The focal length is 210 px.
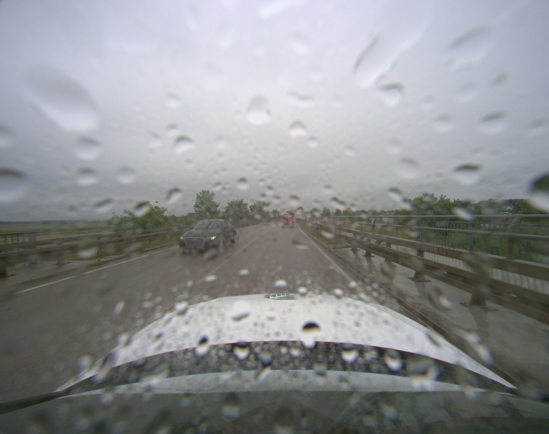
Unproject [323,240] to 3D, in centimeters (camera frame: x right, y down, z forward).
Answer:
(271, 146, 1222)

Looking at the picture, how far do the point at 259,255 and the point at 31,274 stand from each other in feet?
21.0

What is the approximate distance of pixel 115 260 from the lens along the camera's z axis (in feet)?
24.1

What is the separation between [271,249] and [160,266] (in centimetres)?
495

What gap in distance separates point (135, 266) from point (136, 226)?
9458 millimetres

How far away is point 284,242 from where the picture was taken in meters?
13.0

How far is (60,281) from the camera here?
5076 millimetres

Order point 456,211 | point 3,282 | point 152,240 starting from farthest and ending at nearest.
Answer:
point 456,211 > point 152,240 > point 3,282

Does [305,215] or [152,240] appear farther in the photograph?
[305,215]

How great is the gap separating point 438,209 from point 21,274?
46624 mm

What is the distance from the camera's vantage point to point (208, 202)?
29.5m

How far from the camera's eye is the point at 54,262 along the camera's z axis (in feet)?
22.2

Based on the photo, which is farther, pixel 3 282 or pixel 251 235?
pixel 251 235

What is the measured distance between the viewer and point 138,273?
572cm

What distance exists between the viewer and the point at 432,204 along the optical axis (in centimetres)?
3680

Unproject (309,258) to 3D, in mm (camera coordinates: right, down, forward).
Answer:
(1149, 1556, 7653)

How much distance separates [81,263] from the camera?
6626 mm

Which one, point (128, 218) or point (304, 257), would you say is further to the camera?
point (128, 218)

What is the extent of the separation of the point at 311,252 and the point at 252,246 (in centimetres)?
338

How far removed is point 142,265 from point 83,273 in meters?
1.40

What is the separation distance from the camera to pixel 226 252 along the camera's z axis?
9005 millimetres

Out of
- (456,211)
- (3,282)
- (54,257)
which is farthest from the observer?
(456,211)

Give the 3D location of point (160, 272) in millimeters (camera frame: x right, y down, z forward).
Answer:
(-3360, 1589, 5878)
